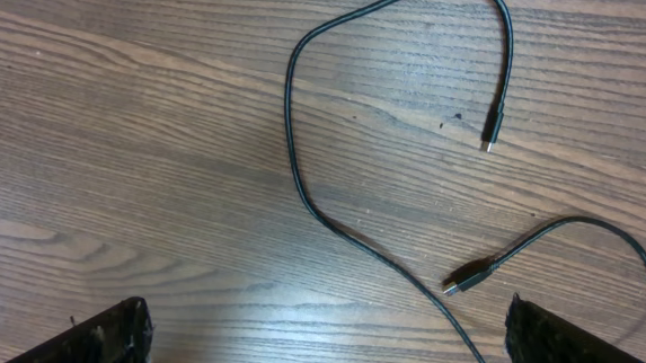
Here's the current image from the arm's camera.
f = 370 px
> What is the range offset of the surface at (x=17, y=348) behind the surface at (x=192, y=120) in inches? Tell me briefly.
The surface at (x=17, y=348) sits 2.1 inches further back.
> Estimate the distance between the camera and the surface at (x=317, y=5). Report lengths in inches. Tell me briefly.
About 10.3 inches.
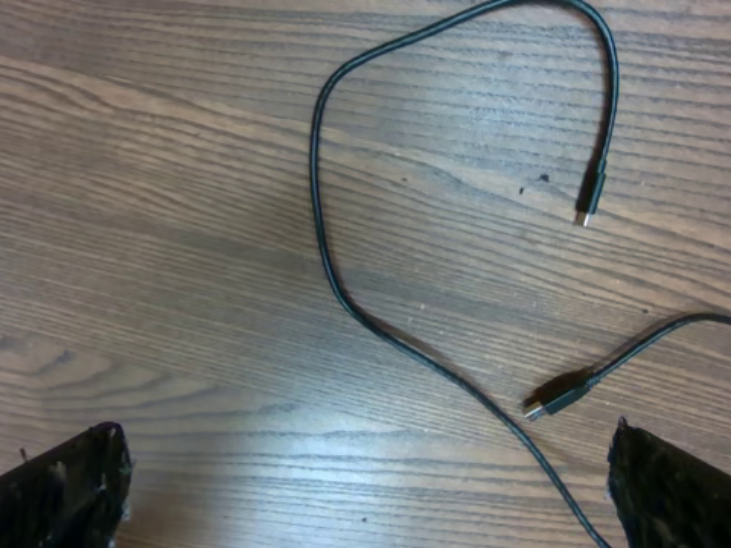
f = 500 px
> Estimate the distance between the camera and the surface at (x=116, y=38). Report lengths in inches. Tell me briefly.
About 10.5 inches.
